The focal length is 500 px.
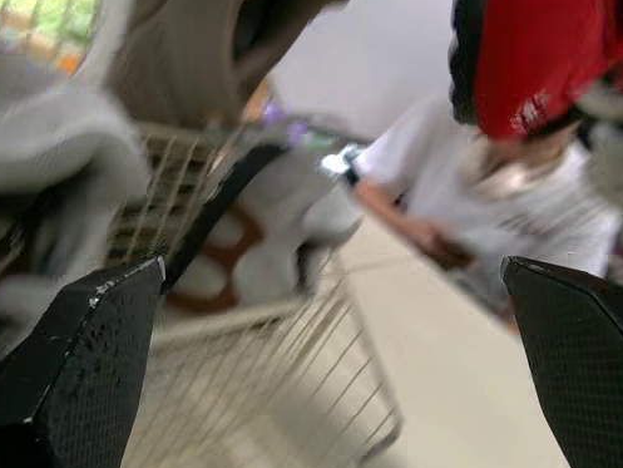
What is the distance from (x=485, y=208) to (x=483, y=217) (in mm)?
18

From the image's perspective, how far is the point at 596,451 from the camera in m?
0.073

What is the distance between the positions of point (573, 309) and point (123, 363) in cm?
7.2

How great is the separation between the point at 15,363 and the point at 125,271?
0.026 m

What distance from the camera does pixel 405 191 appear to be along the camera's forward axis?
1078 millimetres

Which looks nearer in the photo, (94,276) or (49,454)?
(49,454)

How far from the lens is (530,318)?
0.311 ft

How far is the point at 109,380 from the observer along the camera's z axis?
7.3 cm

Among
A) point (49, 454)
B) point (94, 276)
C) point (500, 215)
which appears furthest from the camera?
point (500, 215)

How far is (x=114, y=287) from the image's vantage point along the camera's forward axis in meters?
0.076

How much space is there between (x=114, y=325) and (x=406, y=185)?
3.382 ft

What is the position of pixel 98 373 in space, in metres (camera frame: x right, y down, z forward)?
(-0.030, 0.020, 0.068)

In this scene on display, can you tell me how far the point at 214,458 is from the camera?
294mm

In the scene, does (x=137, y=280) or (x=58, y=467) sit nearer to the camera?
(x=58, y=467)

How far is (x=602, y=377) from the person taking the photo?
7.2 cm

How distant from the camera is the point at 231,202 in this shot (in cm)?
25.6

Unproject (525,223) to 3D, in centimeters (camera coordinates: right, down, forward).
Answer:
(42.2, -2.0, 99.6)

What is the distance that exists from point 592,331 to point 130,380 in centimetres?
7.3

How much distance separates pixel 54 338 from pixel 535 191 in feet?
3.375

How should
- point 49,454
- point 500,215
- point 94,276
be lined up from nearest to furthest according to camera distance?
point 49,454, point 94,276, point 500,215

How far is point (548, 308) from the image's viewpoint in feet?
0.288

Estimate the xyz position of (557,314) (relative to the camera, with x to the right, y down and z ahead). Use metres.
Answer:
(0.041, 0.013, 0.085)
